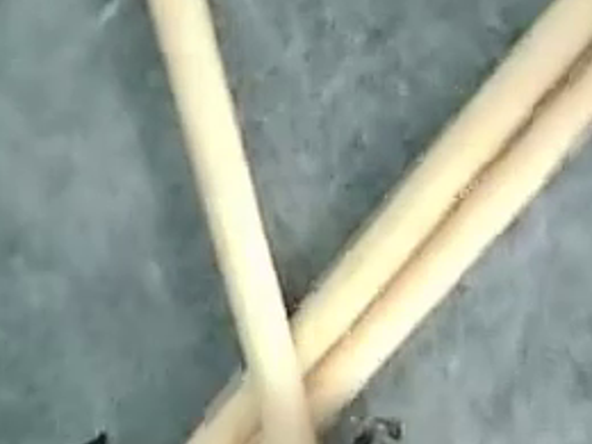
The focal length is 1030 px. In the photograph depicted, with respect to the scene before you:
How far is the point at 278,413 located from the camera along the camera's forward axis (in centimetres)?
12.6

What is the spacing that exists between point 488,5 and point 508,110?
0.037 feet

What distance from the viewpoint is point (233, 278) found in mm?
120

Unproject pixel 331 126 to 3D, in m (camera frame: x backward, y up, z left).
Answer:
(-0.119, 0.011, -0.004)

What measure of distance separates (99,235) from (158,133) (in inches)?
0.57

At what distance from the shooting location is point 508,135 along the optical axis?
0.12 metres

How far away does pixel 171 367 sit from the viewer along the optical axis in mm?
127

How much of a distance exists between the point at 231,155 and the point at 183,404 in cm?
3.4

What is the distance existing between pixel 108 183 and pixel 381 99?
33 mm

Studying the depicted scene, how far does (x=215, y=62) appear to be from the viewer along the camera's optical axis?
0.11m

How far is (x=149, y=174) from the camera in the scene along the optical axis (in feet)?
0.39

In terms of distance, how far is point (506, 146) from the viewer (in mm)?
119

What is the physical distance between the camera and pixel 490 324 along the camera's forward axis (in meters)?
0.13

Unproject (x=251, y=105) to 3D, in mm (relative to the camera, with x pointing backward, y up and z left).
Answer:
(-118, 13, 5)

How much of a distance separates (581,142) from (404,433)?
41 millimetres

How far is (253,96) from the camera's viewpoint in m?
0.12

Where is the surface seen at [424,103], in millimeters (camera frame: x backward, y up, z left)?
(-118, 13, -14)
